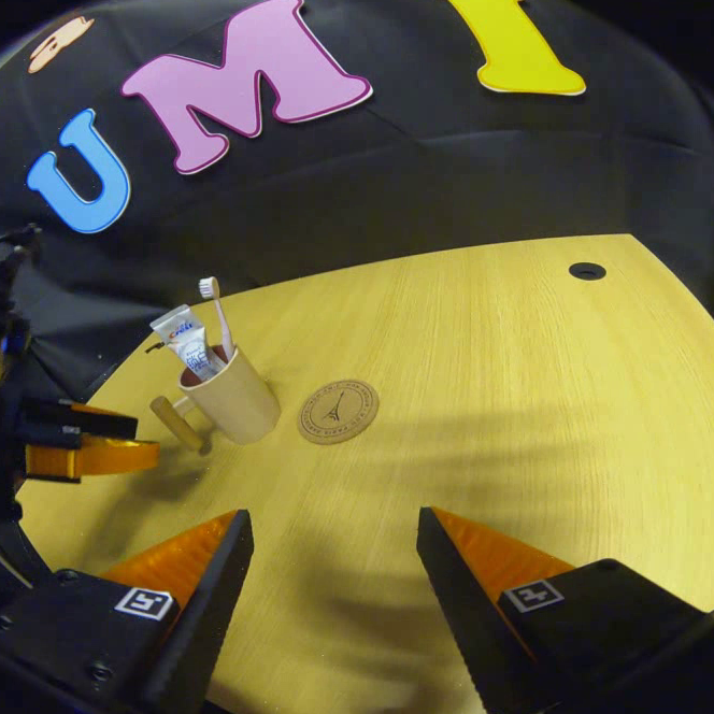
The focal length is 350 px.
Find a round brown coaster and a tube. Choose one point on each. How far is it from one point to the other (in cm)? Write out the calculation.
Round brown coaster: pixel (341, 407), depth ~ 35.9 cm
Tube: pixel (179, 326), depth ~ 34.6 cm
Difference in the image plane ~ 19.7 cm
Depth difference = 35.9 - 34.6 = 1.3 cm
Total distance = sqrt(difference in the image plane**2 + depth difference**2) = sqrt(19.7**2 + 1.3**2) = 19.7 cm
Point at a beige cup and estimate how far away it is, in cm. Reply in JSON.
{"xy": [236, 399], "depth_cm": 34.2}
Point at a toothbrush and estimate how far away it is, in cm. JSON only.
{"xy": [226, 340], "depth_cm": 35.3}
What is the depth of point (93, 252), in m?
0.695
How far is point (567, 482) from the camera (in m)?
0.188
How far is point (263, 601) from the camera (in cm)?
20.8
